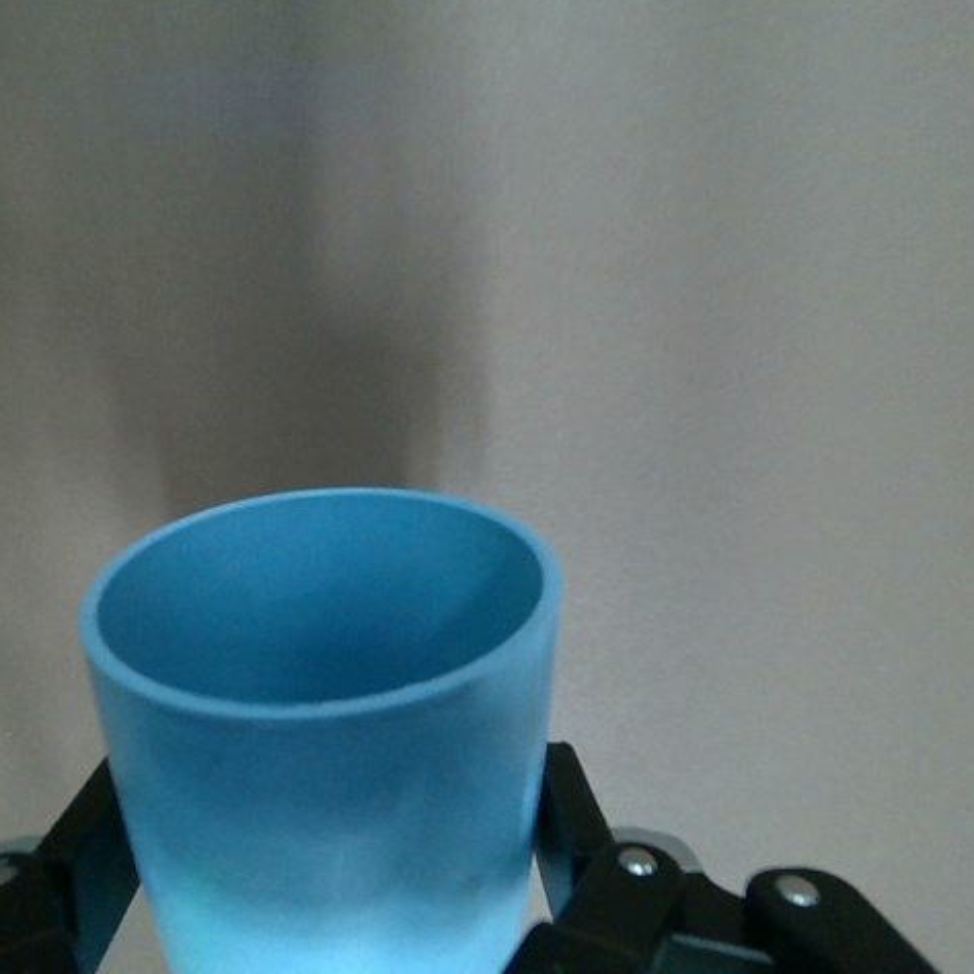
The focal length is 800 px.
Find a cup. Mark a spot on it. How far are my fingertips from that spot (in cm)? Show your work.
Where the fingertips would meet: pixel (343, 773), depth ≈ 16.4 cm
Cup: pixel (319, 664), depth ≈ 18.6 cm
Forward = object depth - fingertip depth = 18.6 - 16.4 = 2.2 cm
Right of the fingertips ≈ -0.7 cm
Down from the fingertips ≈ -1.8 cm
Total distance = √(forward² + right² + down²) = √(2.2² + (-0.7)² + (-1.8)²) = 2.9 cm
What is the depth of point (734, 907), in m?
0.107
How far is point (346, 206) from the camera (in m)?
0.207
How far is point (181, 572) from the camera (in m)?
0.156
